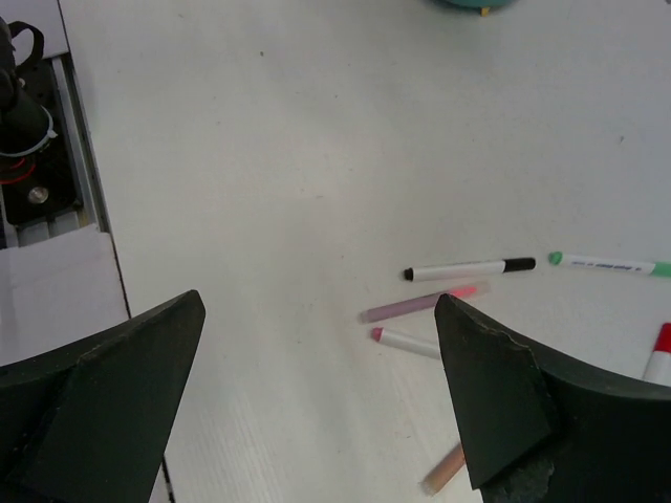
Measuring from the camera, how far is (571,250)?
0.39 metres

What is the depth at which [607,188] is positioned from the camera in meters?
0.41

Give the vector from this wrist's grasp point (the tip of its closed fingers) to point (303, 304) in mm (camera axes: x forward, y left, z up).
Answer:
(226, 23, -26)

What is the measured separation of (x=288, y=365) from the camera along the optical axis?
1.174 feet

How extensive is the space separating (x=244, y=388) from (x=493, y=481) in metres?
0.28

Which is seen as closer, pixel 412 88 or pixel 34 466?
pixel 34 466

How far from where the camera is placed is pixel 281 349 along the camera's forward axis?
14.27 inches

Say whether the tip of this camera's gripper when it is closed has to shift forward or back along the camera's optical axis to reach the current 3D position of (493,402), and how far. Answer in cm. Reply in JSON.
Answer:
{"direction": "back", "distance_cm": 5.1}

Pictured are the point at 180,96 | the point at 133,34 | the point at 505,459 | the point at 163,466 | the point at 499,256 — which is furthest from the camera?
the point at 133,34

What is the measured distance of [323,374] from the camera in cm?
35.5

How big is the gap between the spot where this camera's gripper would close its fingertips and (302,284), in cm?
23.4

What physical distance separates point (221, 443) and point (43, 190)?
0.31 metres

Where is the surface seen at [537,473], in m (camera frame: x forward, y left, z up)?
(0.077, -0.038, -0.041)

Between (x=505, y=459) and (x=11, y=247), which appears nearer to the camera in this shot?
(x=505, y=459)

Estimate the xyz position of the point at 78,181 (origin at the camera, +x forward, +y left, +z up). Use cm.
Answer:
(41.9, 26.6, 7.8)

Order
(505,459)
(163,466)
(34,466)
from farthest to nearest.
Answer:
1. (163,466)
2. (505,459)
3. (34,466)

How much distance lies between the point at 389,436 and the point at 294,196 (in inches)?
9.39

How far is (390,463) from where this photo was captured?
331mm

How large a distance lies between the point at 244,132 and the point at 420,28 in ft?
0.81

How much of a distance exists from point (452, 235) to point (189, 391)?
279 mm

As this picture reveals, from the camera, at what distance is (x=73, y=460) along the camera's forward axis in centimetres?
7.8

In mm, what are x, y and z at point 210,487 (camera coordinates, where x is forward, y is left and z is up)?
(326, 101, -184)

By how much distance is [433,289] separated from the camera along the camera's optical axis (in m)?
0.38

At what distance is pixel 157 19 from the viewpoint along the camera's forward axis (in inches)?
19.53

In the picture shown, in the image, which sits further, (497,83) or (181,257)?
(497,83)

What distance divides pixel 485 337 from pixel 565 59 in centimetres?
50.2

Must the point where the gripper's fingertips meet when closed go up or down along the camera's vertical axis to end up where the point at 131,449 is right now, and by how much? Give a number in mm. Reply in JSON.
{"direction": "down", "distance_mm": 30}
